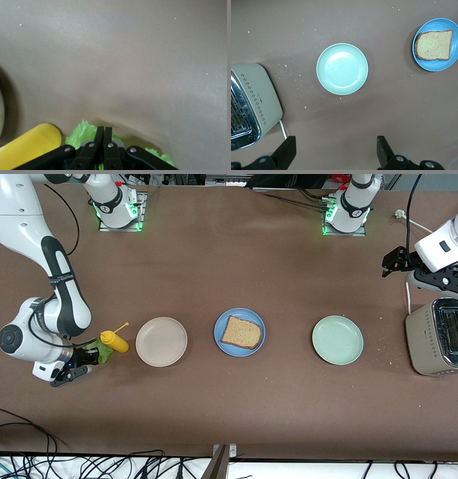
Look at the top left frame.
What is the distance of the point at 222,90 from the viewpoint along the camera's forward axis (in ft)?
0.573

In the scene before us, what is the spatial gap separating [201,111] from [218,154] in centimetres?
6.3

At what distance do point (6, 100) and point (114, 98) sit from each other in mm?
168

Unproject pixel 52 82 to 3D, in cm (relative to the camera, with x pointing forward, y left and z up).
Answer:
(19.9, 9.0, 0.5)

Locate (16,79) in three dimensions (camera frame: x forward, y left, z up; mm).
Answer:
(205, 147, 9)

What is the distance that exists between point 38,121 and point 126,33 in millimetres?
183

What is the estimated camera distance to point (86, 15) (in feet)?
0.602

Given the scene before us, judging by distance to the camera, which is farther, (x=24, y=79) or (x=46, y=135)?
(x=24, y=79)

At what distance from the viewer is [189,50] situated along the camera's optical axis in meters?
0.174

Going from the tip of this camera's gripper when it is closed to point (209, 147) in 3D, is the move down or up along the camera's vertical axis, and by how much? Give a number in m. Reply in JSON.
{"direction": "down", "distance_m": 0.025}

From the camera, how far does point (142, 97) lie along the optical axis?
0.613ft

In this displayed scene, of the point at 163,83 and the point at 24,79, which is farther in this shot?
the point at 24,79

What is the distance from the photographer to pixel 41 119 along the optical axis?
208mm

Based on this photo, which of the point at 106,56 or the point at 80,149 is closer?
the point at 80,149

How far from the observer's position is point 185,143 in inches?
7.37

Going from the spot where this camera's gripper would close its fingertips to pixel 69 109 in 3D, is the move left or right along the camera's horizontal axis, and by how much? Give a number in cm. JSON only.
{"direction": "left", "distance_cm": 5.5}

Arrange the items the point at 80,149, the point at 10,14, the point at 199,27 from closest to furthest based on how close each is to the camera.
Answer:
the point at 80,149, the point at 199,27, the point at 10,14

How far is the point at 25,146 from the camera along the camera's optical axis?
0.497 ft

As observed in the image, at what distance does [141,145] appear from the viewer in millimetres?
194

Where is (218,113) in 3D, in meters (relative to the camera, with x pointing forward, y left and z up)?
(0.178, -0.136, -0.036)

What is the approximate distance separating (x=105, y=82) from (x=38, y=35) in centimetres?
11.6

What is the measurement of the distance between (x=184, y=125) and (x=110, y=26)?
0.167 m

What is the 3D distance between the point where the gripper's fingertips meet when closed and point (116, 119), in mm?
35

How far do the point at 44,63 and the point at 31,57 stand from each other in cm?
2.2

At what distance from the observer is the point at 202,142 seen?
7.26 inches

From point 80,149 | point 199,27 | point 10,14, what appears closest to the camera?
point 80,149

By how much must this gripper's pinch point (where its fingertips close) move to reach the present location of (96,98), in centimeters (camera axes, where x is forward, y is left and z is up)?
(3.0, 1.5, 4.1)
